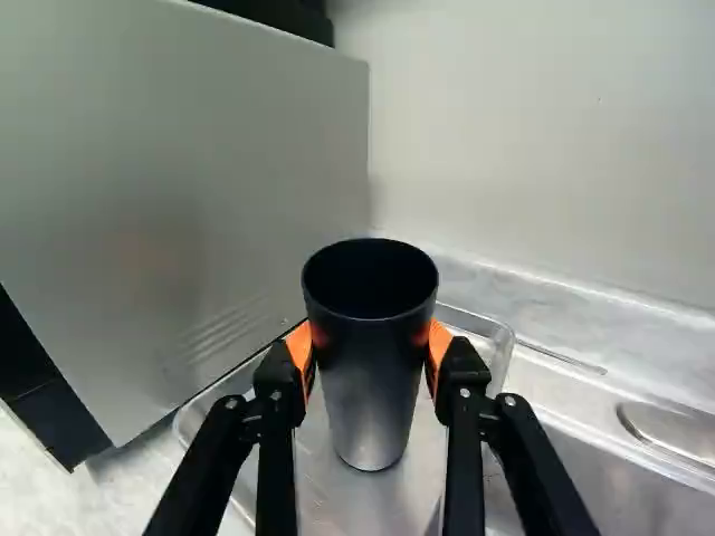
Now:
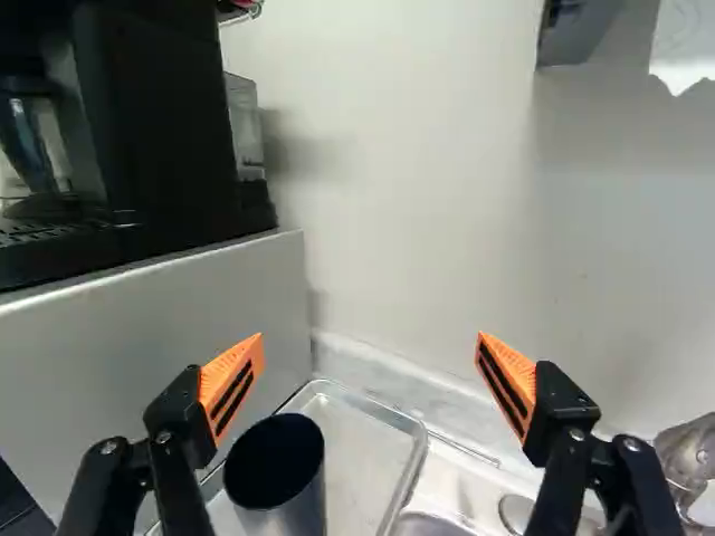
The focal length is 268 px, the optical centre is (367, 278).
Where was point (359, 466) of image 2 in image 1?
hidden
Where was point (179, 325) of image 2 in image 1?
[219, 117]
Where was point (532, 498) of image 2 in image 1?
[658, 407]
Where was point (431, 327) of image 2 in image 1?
[526, 204]
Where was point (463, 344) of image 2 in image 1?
[570, 223]
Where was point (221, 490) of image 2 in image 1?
hidden
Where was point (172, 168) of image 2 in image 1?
out of view
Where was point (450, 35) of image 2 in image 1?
out of view
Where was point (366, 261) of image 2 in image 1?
[443, 121]
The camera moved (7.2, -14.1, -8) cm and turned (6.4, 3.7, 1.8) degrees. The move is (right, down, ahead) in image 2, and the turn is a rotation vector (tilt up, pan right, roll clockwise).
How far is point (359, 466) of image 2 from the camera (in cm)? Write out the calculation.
In image 1: hidden, so can't triangulate
Depth by eye ≈ 39.7 cm
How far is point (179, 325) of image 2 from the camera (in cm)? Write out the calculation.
In image 1: (219, 117)
Lens distortion: small
Corrected for the turn = (219, 117) rotated by (-6.4, -3.7, -1.8) degrees = (201, 155)
Parallax in y = 155 − 325 = -170 px
Pixels from centre = 155 − 278 = -123 px
Depth = (focal length × move down − pixels from centre × move ahead) ÷ parallax = (268 × (-14.1) − (-123) × (-8)) ÷ (-170) = (-3778.8 − 984) ÷ (-170) = -4762.8 ÷ (-170) = 28.0 cm
